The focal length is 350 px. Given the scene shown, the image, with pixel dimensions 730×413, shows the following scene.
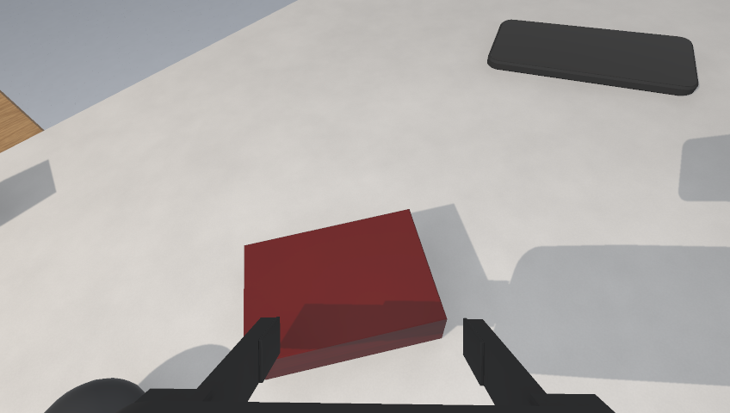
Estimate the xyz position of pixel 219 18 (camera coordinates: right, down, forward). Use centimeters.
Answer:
(-92.4, -119.2, 223.2)

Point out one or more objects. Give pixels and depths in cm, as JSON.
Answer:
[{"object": "block", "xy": [343, 292], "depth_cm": 16.6}, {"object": "phone", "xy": [596, 56], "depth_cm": 28.9}]

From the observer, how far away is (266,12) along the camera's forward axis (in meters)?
2.217

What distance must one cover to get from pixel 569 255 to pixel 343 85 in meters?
0.222

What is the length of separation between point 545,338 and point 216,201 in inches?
8.61

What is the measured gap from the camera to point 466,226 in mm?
217

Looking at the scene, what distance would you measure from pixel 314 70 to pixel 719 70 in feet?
1.086

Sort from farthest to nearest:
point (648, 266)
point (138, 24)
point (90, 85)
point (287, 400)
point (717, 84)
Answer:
point (138, 24) > point (90, 85) > point (717, 84) > point (648, 266) > point (287, 400)

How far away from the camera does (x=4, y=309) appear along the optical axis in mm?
214

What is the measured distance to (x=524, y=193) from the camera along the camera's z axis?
0.227 m

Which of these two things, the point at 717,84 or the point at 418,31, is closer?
the point at 717,84

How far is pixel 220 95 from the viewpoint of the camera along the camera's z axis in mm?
322

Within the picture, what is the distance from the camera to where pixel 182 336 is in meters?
0.193

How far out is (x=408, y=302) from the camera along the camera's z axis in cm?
16.0

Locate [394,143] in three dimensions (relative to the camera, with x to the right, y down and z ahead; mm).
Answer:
(22, -48, 265)

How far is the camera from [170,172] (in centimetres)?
27.0

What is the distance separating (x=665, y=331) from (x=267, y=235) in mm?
221

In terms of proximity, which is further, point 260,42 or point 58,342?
point 260,42
